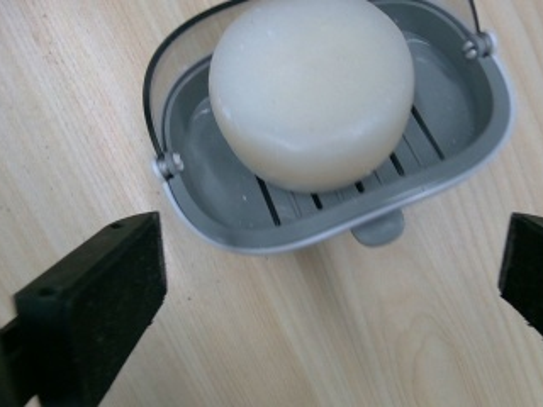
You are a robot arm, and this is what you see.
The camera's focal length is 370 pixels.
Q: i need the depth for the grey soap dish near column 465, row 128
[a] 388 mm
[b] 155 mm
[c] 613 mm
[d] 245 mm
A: b
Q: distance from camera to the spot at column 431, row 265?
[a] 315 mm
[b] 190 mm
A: b
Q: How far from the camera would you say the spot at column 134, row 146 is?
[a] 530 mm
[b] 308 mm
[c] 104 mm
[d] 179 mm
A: d
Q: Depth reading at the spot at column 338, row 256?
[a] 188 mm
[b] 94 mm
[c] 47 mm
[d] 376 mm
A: a
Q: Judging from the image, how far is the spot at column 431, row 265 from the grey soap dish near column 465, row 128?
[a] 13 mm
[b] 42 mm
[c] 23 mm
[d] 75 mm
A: d
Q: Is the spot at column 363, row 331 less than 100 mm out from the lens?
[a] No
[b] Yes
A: a
